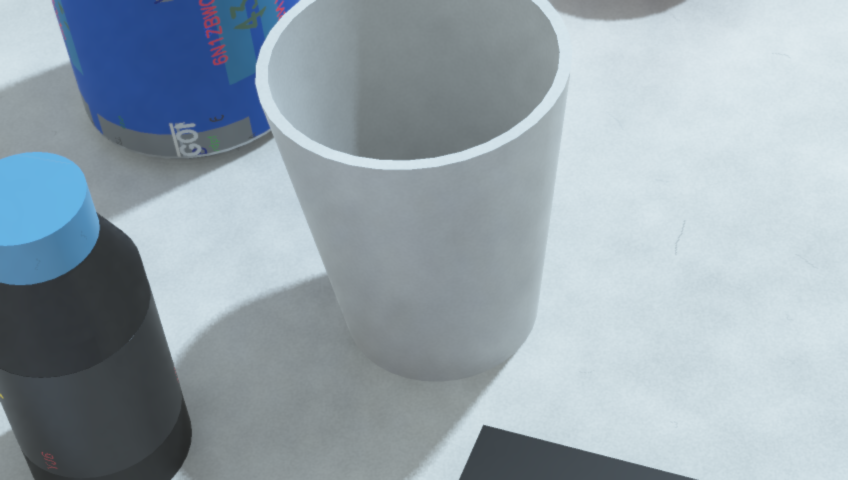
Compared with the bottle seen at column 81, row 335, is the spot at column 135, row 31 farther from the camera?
Yes.
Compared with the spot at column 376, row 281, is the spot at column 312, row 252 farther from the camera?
Yes.
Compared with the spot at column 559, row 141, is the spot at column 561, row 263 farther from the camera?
Yes.
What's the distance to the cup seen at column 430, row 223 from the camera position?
Somewhere near 39.9cm.
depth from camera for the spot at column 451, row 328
About 43.6cm from the camera.
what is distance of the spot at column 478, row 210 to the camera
About 40.0cm from the camera.
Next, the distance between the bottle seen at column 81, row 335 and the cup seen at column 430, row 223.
About 8.5cm.
